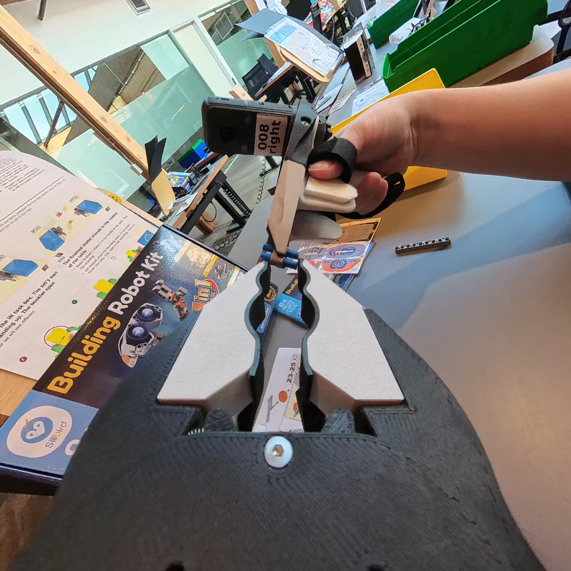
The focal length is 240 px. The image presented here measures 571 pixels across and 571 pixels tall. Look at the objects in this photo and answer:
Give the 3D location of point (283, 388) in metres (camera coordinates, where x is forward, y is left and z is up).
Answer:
(0.339, 0.003, -0.146)

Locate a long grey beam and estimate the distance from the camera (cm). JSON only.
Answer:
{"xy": [422, 245], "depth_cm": 34.2}

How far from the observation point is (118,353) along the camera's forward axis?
28.8 cm

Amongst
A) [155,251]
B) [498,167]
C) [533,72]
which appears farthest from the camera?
[533,72]

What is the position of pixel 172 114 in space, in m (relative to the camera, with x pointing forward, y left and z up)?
(4.608, 2.171, 3.281)

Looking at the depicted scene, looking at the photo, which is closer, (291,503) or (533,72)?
(291,503)

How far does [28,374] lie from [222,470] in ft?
1.323

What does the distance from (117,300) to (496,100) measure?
44.8cm

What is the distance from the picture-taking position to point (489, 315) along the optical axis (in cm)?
25.2

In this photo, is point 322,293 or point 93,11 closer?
point 322,293

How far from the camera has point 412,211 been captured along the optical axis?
0.405 m

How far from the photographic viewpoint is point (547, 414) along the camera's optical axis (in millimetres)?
189

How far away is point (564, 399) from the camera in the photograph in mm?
189

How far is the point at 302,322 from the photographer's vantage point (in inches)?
15.24

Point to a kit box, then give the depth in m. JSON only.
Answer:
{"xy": [123, 324], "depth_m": 0.301}

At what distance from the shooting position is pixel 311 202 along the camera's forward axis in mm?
164

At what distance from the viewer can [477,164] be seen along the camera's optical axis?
0.770ft

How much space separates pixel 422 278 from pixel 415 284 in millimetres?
12

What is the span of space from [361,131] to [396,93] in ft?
1.429
